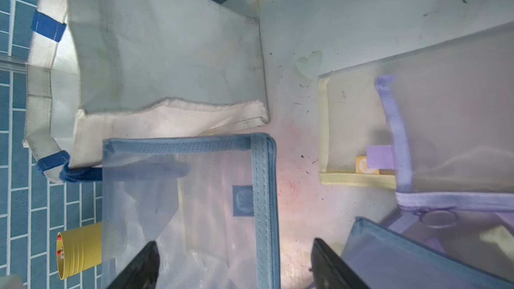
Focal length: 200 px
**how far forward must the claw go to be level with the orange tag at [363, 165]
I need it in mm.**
120 millimeters

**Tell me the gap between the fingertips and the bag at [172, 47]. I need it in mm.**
183 millimeters

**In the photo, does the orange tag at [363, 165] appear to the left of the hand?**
nope

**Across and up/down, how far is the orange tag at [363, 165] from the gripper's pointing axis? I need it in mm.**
143 millimeters right, then 41 millimeters down

